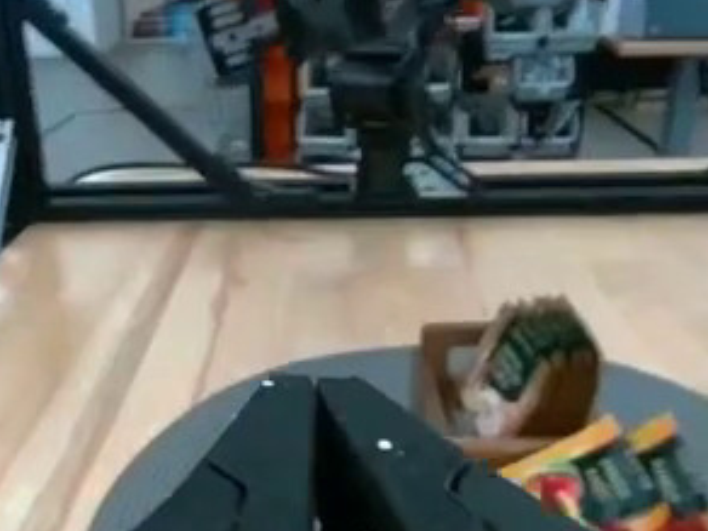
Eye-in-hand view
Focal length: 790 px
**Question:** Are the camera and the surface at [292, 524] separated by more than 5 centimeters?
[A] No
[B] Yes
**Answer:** B

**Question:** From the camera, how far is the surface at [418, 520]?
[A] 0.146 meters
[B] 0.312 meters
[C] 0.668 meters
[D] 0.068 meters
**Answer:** D

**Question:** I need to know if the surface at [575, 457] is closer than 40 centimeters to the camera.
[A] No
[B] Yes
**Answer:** B

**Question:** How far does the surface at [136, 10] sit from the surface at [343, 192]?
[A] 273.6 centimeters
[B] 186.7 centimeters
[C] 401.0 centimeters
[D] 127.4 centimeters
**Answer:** C

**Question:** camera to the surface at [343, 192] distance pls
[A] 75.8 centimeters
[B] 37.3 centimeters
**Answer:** A

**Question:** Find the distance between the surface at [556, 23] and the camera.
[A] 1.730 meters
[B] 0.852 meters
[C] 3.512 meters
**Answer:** A

